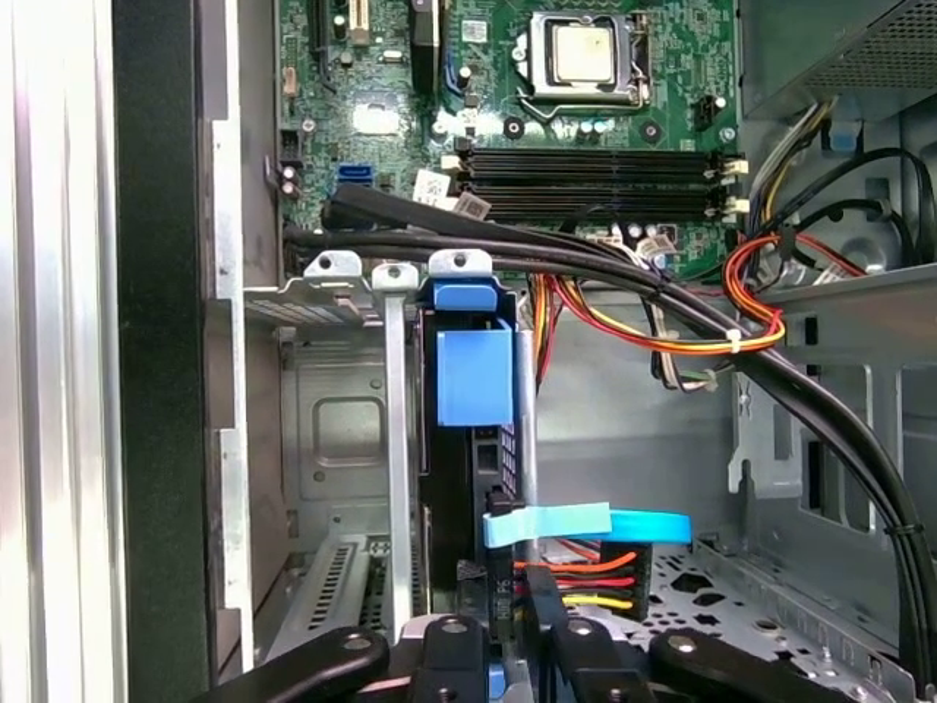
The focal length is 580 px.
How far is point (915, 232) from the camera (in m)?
0.329
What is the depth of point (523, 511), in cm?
15.4
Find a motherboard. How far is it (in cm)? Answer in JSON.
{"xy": [583, 116], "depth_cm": 31.0}
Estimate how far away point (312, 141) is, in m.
0.294
